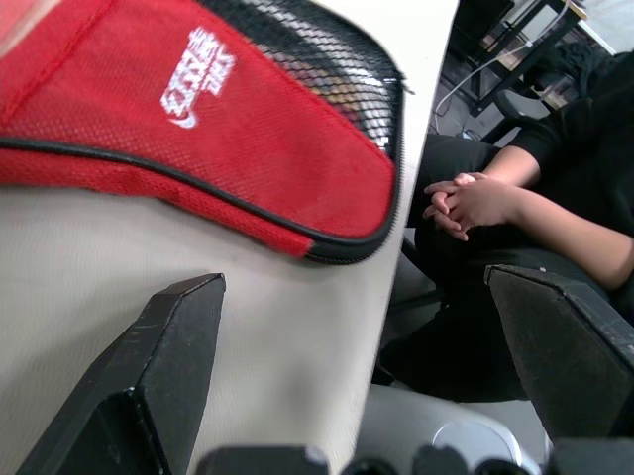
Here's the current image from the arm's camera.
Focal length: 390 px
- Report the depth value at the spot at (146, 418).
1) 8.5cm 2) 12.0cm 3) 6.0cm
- 3
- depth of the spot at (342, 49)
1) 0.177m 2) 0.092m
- 1
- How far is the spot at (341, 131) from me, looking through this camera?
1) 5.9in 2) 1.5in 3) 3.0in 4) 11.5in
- 1
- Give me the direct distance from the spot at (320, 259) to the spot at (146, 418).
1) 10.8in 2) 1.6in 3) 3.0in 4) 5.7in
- 3
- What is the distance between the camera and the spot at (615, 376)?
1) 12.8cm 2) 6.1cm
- 2
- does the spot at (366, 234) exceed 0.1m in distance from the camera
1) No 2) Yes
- 2
